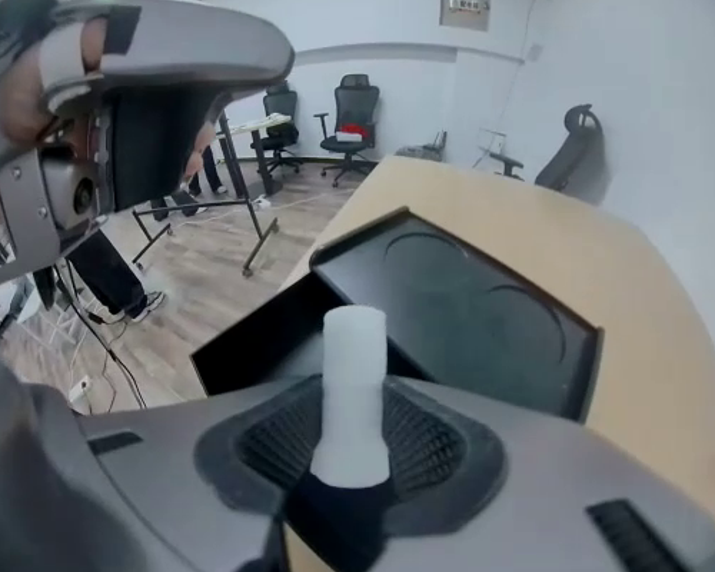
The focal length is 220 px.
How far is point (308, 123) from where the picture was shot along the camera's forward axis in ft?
8.298

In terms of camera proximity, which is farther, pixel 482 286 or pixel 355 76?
pixel 355 76

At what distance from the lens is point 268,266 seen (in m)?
1.573

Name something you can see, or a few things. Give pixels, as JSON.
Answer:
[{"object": "white cylinder", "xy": [353, 382]}]

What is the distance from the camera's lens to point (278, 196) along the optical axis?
229.2cm

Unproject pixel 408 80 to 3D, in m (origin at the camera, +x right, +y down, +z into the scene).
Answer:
(0.585, -2.317, 1.805)

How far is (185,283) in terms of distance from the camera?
1.429m

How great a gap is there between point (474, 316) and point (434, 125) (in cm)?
286.4

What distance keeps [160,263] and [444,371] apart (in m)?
2.360

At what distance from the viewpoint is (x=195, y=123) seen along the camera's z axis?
8.4cm

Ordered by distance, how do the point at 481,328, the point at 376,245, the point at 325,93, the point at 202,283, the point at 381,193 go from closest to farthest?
the point at 481,328 → the point at 376,245 → the point at 381,193 → the point at 202,283 → the point at 325,93

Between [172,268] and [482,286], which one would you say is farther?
[172,268]

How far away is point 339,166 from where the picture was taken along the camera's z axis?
2.633 m

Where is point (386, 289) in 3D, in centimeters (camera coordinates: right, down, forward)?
(2.6, 0.3, 18.8)

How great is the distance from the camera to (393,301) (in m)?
0.180

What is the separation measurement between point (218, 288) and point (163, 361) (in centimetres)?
62.0

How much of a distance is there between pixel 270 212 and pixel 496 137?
265.5cm

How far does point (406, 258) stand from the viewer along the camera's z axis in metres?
0.212
